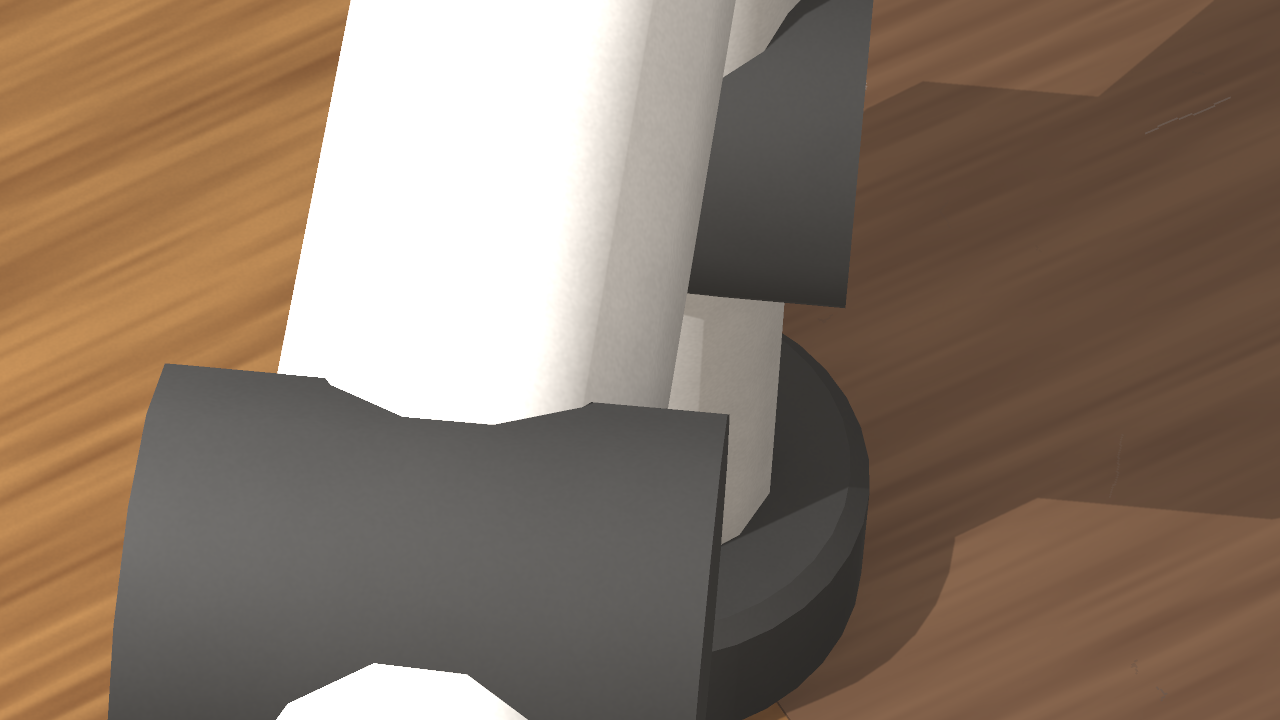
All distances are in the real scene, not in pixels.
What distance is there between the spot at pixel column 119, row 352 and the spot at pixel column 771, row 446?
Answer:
6.0 in
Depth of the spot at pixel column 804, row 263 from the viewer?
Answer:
35.5 in
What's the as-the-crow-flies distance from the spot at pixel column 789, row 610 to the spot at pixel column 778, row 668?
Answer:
0.6 in
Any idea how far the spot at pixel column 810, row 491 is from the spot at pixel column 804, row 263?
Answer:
4.3 in
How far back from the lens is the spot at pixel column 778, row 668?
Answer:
39.4 in
